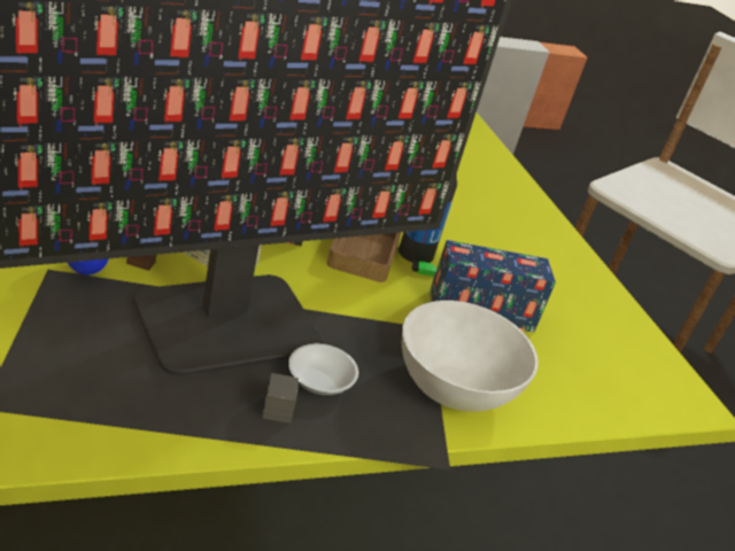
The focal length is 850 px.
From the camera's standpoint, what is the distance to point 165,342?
1.052m

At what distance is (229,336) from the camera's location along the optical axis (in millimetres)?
1087

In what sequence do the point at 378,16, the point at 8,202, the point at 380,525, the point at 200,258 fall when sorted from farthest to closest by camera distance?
the point at 380,525, the point at 200,258, the point at 378,16, the point at 8,202

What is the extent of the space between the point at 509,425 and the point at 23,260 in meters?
0.616

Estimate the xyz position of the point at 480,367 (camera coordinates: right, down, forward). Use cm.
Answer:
(15.4, 12.6, 114.9)

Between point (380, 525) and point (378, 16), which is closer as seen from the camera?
point (378, 16)

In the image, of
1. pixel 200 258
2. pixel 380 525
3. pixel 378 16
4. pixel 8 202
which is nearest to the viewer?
pixel 8 202

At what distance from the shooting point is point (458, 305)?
3.773 ft

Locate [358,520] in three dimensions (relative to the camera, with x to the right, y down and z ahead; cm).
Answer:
(-1.8, 51.2, 176.5)

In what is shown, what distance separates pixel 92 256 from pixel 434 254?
57.6 centimetres

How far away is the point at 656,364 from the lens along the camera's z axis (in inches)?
49.82

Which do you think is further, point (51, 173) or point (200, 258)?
point (200, 258)

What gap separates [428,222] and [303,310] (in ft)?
0.696

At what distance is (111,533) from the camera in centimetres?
161.2

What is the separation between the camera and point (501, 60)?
265.8cm

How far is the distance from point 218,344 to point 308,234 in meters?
0.180

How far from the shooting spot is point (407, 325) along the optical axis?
1.097m

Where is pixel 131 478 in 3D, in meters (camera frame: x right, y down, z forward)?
(-0.248, 0.213, 0.889)

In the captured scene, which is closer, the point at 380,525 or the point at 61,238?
the point at 61,238

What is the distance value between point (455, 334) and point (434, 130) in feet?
0.924

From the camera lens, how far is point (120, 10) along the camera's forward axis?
806 millimetres

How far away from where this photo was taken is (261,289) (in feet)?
3.881

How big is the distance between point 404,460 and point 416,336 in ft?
0.637
